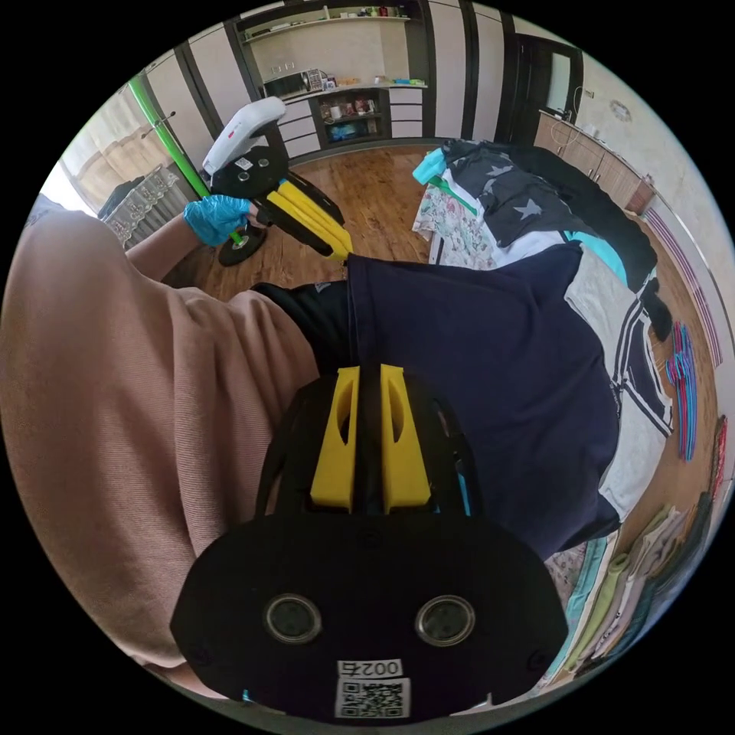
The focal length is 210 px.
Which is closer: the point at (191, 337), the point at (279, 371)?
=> point at (191, 337)
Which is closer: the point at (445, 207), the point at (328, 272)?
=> point at (445, 207)
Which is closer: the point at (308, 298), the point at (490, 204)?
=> point at (308, 298)
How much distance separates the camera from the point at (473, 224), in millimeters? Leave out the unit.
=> 665
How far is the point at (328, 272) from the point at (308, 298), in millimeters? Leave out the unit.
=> 1393
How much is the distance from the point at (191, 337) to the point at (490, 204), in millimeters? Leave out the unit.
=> 850
